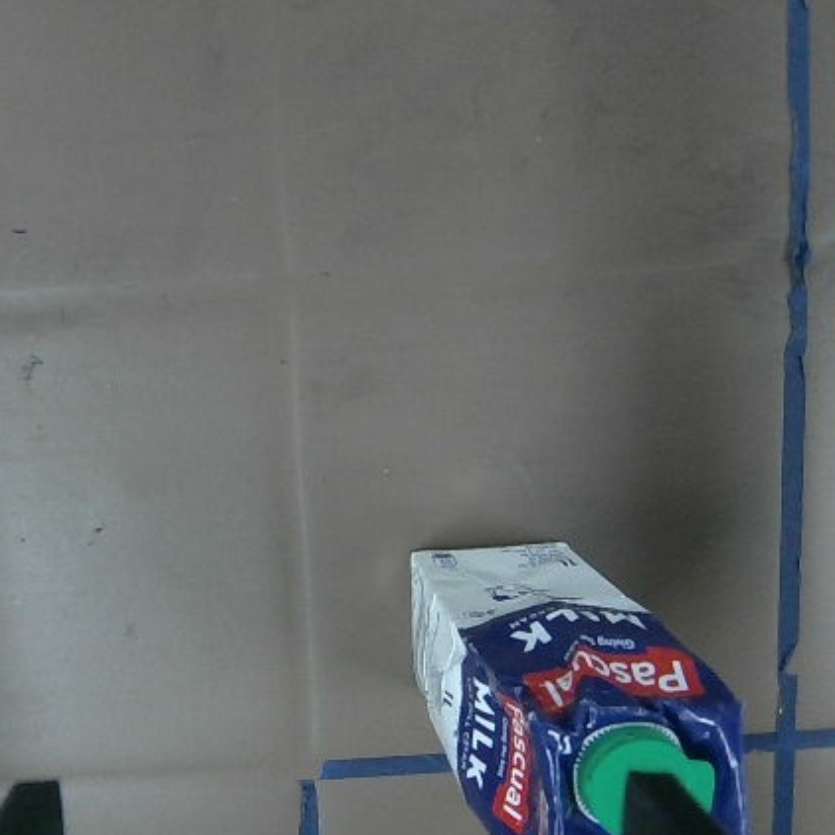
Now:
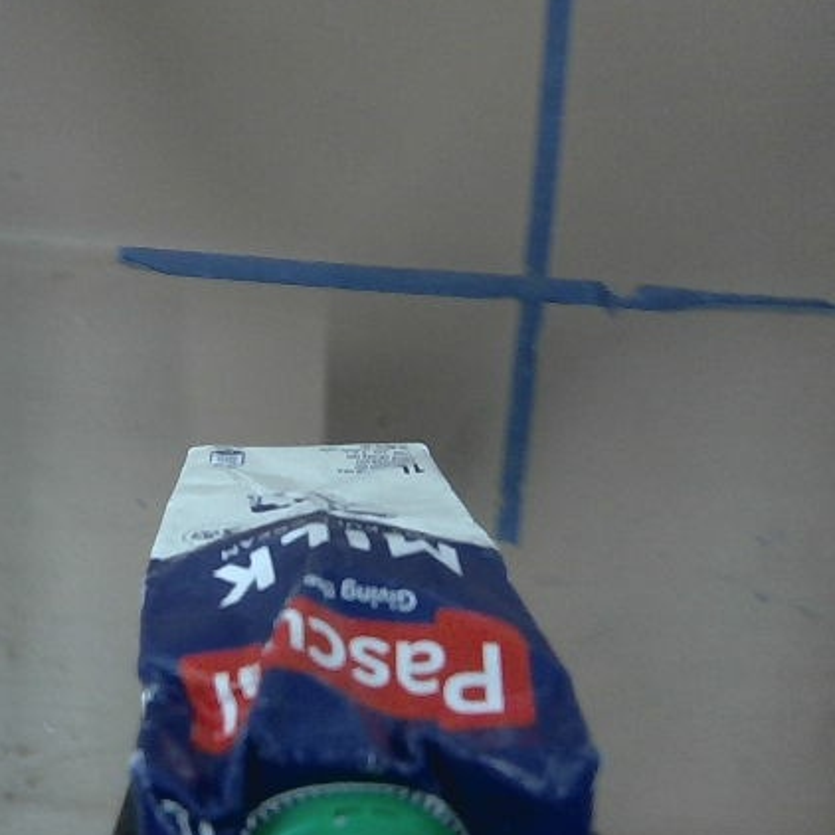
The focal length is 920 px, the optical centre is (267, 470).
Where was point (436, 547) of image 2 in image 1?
moved
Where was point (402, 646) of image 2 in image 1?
moved
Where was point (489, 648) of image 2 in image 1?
moved
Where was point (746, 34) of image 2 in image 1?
out of view
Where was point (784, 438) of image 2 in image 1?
out of view
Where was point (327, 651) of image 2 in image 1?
moved
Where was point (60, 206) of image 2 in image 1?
out of view
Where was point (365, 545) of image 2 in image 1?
moved
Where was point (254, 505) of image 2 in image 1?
moved
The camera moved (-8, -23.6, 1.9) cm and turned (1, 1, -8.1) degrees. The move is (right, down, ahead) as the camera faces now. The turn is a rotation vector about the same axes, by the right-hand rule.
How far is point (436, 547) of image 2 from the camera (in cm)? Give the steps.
Match in image 1: it moved, so can't triangulate
Depth ≈ 16.6 cm
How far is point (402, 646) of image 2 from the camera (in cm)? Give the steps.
Match in image 1: it moved, so can't triangulate
Depth ≈ 13.3 cm
